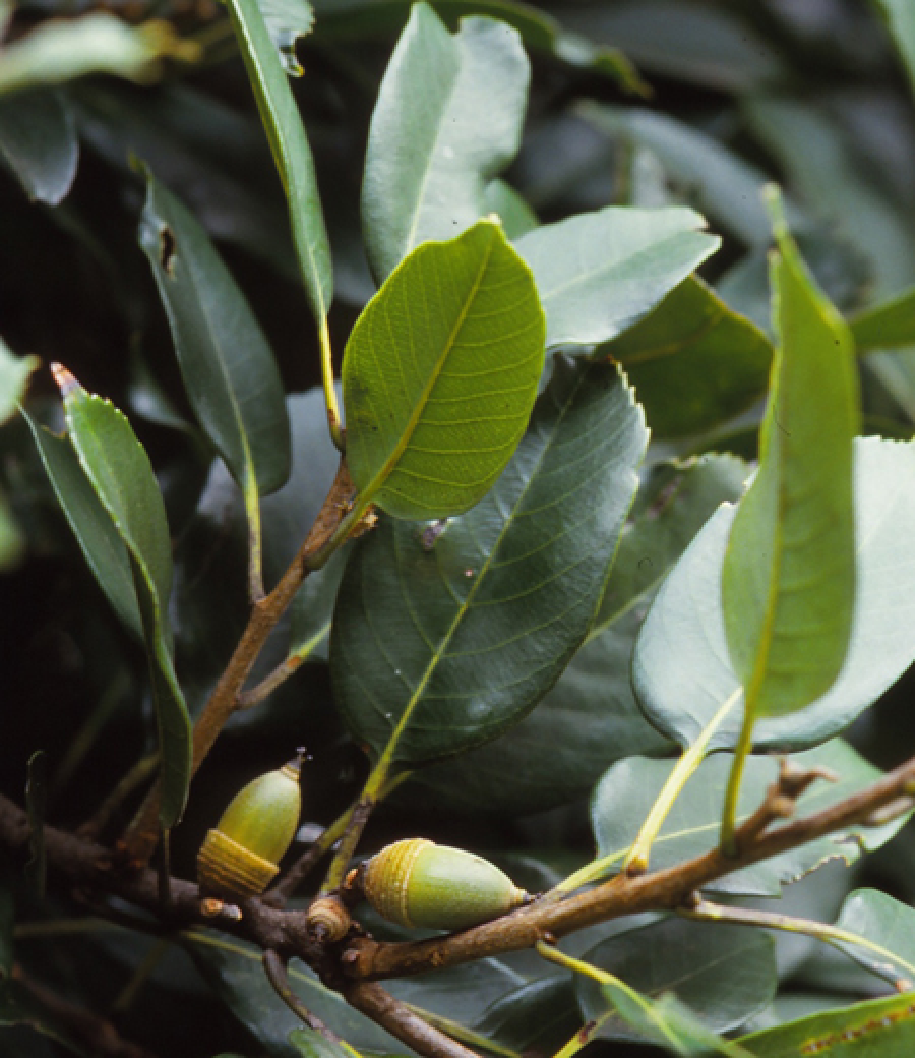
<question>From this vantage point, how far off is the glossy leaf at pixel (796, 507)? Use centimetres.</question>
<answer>19.2</answer>
